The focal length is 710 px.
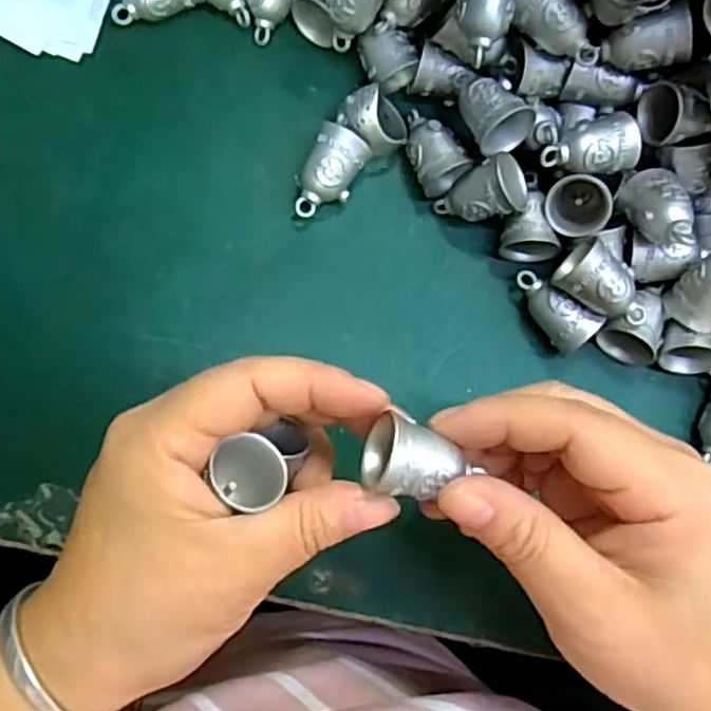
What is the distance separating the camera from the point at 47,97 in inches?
11.42

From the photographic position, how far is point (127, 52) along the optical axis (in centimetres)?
29.5

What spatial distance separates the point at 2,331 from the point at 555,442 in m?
0.214

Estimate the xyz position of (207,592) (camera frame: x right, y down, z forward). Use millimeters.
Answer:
(-40, 64, 197)

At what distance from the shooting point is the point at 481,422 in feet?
0.705

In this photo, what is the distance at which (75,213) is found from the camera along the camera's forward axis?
0.287m

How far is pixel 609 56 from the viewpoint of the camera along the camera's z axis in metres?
0.274

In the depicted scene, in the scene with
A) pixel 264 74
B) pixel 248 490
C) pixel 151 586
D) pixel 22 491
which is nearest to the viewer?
pixel 151 586

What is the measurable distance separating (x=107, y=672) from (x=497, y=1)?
0.255 metres

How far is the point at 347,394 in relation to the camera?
0.214 metres

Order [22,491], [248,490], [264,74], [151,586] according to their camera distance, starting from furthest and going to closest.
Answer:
[264,74] → [22,491] → [248,490] → [151,586]

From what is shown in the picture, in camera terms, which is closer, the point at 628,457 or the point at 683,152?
the point at 628,457

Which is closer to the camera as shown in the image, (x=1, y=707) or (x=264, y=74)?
(x=1, y=707)

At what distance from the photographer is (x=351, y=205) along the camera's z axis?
0.302m

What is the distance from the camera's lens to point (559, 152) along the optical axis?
28.1cm

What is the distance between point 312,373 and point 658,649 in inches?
4.76

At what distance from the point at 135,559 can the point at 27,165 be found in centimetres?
17.9

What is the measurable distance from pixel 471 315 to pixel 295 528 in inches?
5.27

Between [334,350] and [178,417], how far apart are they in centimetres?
10.1

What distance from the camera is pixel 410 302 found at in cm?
30.1

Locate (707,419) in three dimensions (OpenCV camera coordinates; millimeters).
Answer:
(147, 26, 303)

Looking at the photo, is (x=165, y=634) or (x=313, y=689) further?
(x=313, y=689)

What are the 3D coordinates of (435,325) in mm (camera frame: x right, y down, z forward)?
(34, -13, 302)
